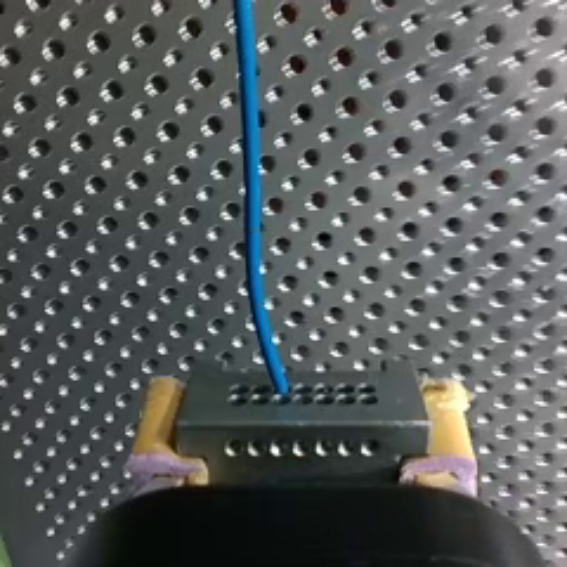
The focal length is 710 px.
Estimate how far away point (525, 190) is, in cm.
31.6
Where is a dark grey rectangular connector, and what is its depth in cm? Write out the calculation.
Position in the image: (331, 433)
Endpoints: (177, 427), (428, 421)
Size in pixels = √((428 − 177)² + (427 − 421)²) = 251 px
Real size ≈ 3.9 cm
Distance = focal length × real size / size in pixels = 710 × 3.9 / 251 = 11.0 cm
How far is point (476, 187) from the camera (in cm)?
31.7
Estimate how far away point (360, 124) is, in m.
0.307
